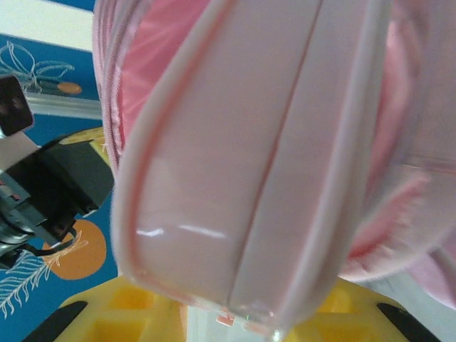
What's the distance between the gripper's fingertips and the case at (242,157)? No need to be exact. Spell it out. five centimetres
